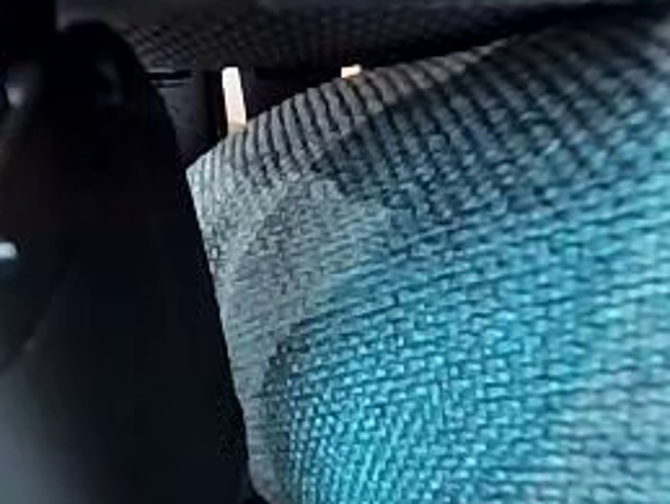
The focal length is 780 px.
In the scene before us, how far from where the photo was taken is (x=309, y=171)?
0.09 metres

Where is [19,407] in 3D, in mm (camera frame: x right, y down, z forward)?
(-24, 12, 58)

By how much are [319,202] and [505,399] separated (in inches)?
1.15

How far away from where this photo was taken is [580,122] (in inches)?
2.60

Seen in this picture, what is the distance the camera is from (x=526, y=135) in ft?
0.23

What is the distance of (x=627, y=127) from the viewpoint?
0.210 ft

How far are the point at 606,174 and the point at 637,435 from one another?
0.02 meters

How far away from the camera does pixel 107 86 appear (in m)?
0.06

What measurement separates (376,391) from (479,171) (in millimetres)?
23

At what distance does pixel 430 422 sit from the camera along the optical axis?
0.07m

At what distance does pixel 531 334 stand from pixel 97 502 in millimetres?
40

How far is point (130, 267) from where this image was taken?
6.4 centimetres

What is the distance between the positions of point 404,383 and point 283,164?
31 millimetres

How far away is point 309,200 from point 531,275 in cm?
2.8

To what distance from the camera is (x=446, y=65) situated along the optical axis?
0.07 metres

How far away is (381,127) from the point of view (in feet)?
0.26

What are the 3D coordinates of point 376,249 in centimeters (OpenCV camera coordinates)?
(0.4, 0.0, 7.7)

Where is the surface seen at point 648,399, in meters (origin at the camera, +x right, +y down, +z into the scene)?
(0.025, 0.012, 0.063)
